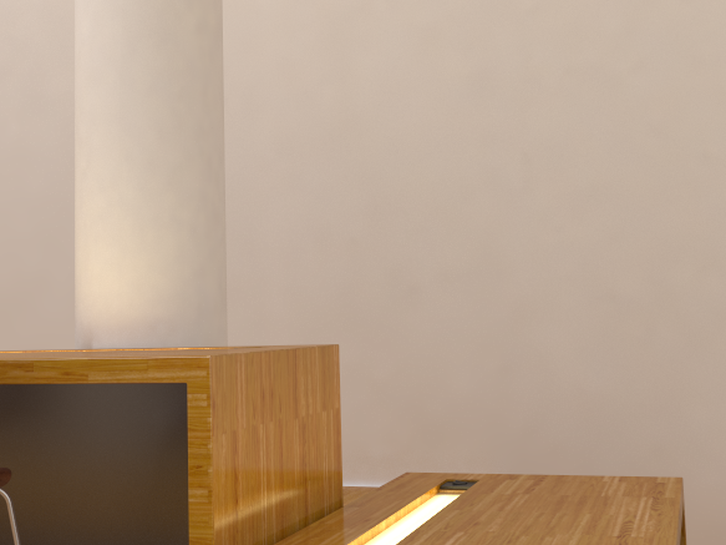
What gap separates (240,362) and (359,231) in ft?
8.14

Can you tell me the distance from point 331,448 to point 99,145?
1.06 metres

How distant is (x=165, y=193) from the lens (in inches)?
117

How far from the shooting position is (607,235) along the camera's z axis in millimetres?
4301

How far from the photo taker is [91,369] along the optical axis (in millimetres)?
2082

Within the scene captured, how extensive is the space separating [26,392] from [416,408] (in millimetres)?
1915

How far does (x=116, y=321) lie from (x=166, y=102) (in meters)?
0.60

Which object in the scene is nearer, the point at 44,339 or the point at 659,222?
the point at 659,222

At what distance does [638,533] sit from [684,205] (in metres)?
2.22

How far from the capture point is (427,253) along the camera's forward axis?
4.50 m

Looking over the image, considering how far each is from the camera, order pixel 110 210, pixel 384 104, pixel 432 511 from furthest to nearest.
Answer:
pixel 384 104, pixel 110 210, pixel 432 511

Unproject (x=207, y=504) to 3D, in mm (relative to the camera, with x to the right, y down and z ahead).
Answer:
(-280, 415, 2004)

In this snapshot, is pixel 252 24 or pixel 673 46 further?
pixel 252 24

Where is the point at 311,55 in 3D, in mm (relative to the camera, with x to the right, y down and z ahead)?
(-218, -927, 4677)

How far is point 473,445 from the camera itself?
442cm

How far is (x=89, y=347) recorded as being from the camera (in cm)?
299

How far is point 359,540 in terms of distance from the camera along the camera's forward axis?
2.27 meters

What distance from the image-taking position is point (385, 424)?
4532 mm

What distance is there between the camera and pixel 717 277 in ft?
13.7

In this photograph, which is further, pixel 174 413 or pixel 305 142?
pixel 305 142

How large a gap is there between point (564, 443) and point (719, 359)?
66 centimetres

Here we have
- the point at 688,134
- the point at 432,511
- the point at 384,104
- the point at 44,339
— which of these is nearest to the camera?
the point at 432,511

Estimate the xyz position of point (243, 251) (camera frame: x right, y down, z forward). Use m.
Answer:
(-0.51, -0.09, 4.74)
